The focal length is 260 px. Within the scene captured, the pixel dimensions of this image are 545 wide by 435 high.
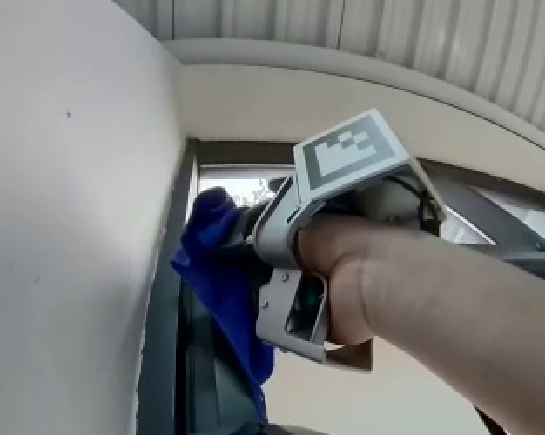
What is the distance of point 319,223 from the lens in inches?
6.22

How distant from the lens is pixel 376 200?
0.160 meters

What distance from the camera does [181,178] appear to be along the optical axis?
23.00 inches

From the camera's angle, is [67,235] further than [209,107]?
No

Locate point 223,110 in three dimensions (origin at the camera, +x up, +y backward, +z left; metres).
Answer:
(0.413, -1.022, 0.178)

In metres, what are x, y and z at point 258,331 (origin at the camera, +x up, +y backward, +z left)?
(-0.071, -0.154, 0.008)

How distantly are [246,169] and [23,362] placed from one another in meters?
1.039

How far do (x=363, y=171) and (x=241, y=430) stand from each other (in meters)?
0.139

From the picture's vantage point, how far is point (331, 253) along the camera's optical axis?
149mm

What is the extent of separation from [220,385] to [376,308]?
5.38 inches

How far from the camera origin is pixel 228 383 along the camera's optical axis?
0.175 meters

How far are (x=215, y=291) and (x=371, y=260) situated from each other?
0.134 m

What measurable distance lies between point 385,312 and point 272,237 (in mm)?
76

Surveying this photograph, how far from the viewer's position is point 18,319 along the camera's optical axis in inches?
2.55

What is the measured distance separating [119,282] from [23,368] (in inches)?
4.76

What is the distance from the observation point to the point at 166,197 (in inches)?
17.09

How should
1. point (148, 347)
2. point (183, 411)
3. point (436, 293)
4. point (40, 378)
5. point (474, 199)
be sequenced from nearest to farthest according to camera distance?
1. point (40, 378)
2. point (436, 293)
3. point (183, 411)
4. point (148, 347)
5. point (474, 199)

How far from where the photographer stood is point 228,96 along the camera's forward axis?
3.291ft

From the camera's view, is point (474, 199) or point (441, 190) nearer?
point (474, 199)

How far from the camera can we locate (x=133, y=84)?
0.268 metres

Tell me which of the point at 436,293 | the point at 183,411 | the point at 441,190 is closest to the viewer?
the point at 436,293

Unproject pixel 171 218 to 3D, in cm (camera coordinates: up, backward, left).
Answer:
(0.4, -40.8, 15.8)

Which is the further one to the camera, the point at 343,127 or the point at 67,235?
the point at 343,127
